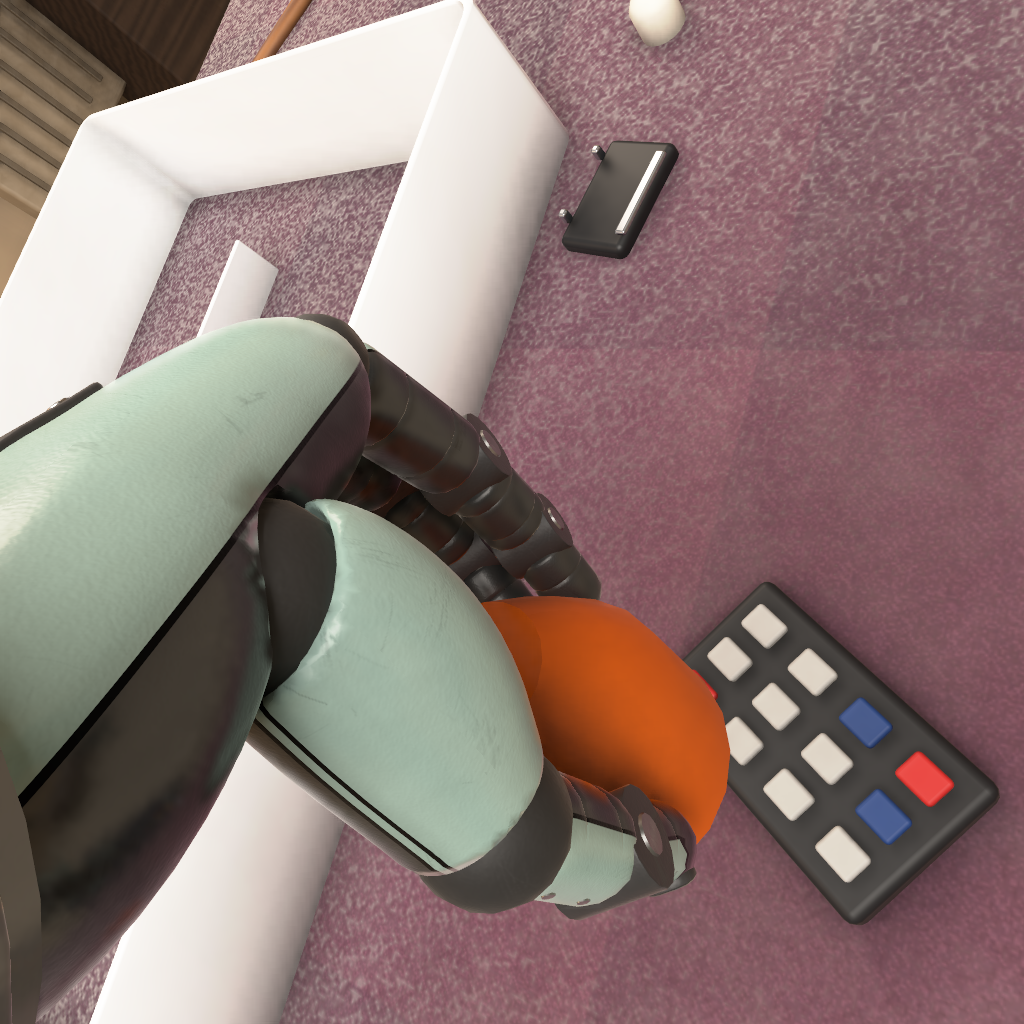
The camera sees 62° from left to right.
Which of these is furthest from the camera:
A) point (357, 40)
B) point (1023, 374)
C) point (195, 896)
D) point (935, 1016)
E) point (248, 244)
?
point (248, 244)

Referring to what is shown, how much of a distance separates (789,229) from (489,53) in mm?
216

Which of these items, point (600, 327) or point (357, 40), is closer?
point (600, 327)

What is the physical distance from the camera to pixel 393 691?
90 millimetres

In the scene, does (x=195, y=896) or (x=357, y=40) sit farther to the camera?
(x=357, y=40)

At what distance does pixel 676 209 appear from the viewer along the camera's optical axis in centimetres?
52.9

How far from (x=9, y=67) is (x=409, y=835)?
9.037 feet

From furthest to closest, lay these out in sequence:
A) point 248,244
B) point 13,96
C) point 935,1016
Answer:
point 13,96 → point 248,244 → point 935,1016

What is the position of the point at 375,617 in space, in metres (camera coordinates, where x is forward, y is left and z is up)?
(0.089, 0.014, -0.011)

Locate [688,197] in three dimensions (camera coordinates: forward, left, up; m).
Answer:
(0.527, -0.108, 0.193)

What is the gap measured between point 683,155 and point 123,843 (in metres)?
0.56

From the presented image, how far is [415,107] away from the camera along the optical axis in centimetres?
63.2

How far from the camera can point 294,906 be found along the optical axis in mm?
485

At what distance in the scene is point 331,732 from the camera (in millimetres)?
90

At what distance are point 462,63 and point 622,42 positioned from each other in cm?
15.9

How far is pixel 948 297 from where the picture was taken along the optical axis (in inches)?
16.39

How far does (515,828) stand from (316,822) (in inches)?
16.70

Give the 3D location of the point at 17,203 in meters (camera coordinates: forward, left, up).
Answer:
(2.317, 1.336, 0.834)

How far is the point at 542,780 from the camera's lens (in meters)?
0.11

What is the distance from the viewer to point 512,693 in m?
0.10

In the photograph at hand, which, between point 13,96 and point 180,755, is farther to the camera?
point 13,96

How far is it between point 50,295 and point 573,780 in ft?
2.72

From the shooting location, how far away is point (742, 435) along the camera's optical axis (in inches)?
17.79
